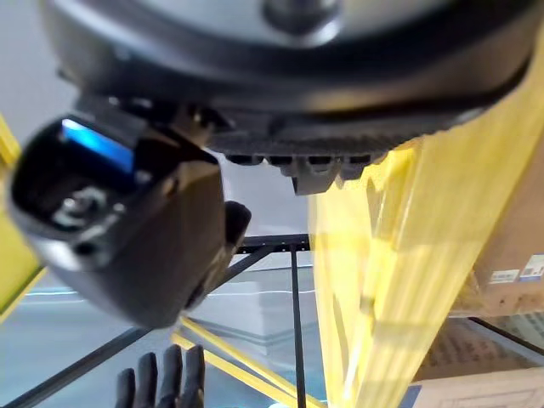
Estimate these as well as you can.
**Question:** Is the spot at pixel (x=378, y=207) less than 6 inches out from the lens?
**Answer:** yes

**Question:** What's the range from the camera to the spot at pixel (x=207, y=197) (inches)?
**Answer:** around 2.6 inches

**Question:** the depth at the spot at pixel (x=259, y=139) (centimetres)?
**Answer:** around 6.5 centimetres

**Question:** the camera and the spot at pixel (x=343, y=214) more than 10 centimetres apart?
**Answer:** yes

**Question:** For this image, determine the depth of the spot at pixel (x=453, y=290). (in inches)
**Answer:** around 4.7 inches

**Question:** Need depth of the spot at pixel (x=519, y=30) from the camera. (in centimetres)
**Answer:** around 4.3 centimetres

